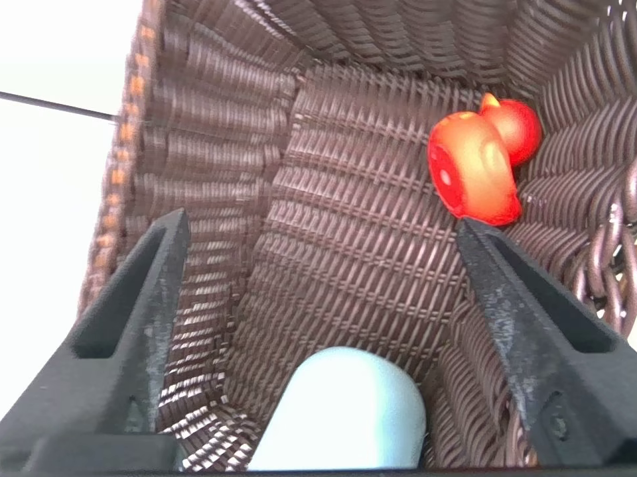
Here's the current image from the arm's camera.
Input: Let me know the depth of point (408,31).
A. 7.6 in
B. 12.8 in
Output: A.
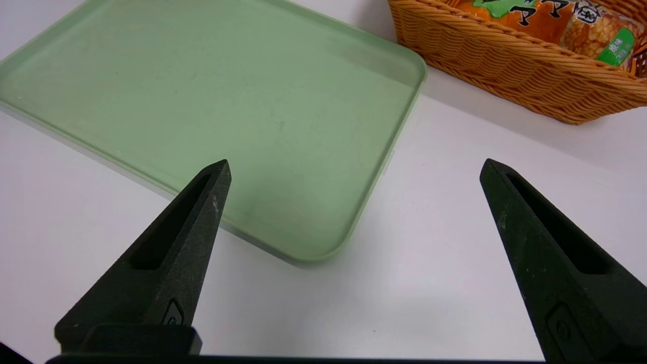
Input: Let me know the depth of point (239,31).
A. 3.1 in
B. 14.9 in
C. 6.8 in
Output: B.
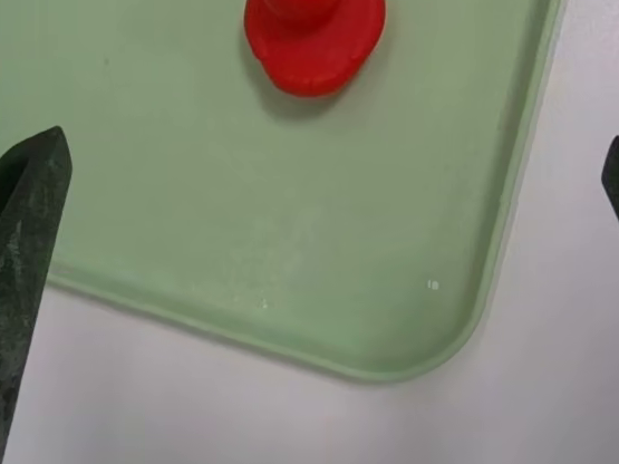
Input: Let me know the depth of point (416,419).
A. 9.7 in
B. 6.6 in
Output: A.
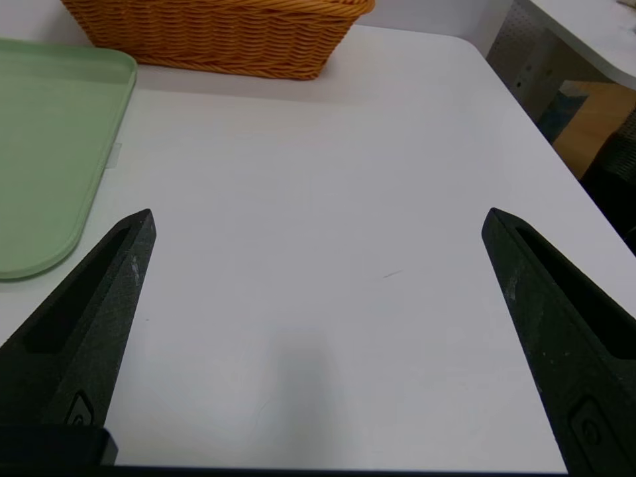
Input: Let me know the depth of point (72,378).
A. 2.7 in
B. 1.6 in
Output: A.
